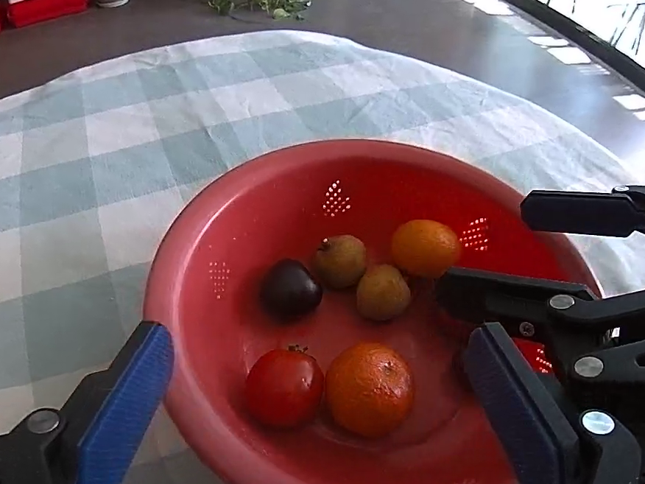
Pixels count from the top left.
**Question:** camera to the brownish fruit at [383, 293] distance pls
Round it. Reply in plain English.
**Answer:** The range from the camera to the brownish fruit at [383, 293] is 0.22 meters.

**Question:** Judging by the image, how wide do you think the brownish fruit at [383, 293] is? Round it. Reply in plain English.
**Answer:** To grasp the brownish fruit at [383, 293], the gripper must open about 0.03 meters.

